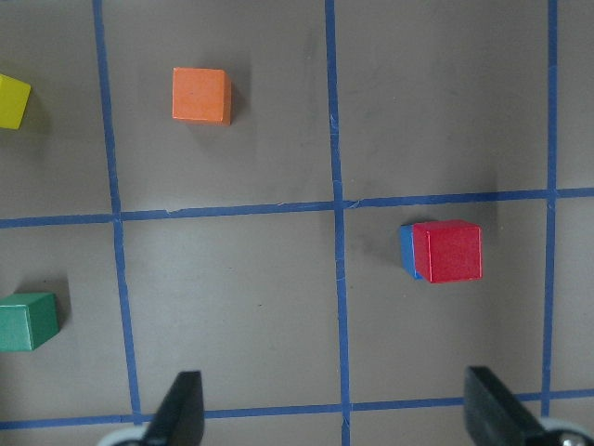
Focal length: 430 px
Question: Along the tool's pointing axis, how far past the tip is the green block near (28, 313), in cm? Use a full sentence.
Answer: Projected onto the approach axis, the distance from the fingertips to the green block near (28, 313) comes to 27.7 cm.

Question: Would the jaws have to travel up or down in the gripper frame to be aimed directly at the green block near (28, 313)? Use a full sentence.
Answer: To aim directly at the green block near (28, 313), the end effector must shift, in its own frame, down.

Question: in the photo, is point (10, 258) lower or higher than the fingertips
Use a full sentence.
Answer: In the photo, point (10, 258) appears higher than the fingertips.

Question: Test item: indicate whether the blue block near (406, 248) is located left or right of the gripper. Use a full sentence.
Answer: Relative to my fingers, the blue block near (406, 248) is on my right.

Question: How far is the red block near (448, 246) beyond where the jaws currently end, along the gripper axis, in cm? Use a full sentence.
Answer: The red block near (448, 246) lies ahead of the gripper tips, along the gripper axis, by 22.7 cm.

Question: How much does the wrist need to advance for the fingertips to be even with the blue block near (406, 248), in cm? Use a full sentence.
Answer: The approach-axis offset between the TCP and the blue block near (406, 248) is 29.7 cm.

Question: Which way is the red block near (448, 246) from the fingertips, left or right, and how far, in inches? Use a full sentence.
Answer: The off-center distance of the red block near (448, 246) from the gripper centerline is 4.8 in right.

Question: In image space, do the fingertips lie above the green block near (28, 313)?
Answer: No.

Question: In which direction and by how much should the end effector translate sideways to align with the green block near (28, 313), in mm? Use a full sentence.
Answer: The left/right displacement of the green block near (28, 313) relative to the tool tip is 292 mm left.

